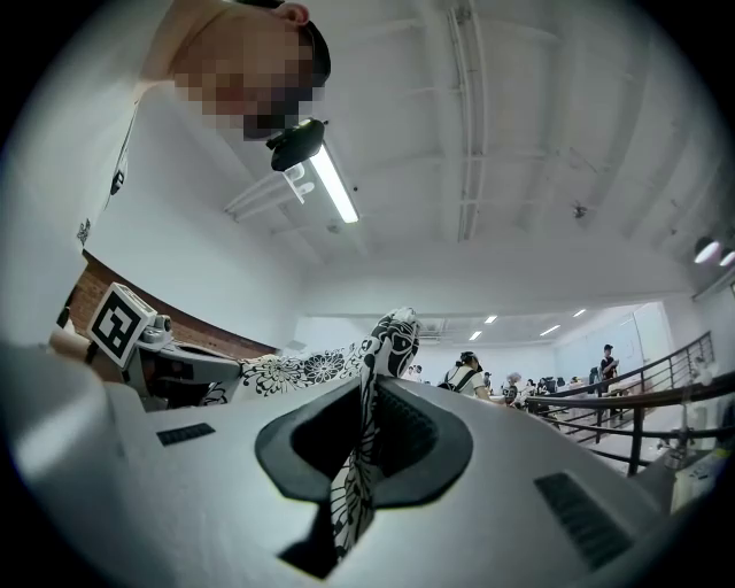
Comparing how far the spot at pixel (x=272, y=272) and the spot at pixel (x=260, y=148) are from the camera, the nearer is the spot at pixel (x=260, y=148).
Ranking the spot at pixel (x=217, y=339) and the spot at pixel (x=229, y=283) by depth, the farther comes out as the spot at pixel (x=229, y=283).
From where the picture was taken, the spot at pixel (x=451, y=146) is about 1.81m away.
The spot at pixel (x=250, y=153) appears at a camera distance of 2.08m.
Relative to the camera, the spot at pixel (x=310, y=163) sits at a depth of 2.00m.
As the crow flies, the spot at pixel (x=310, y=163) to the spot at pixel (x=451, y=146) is 1.95m.
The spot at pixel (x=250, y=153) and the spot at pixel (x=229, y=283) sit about 2.19m from each other.
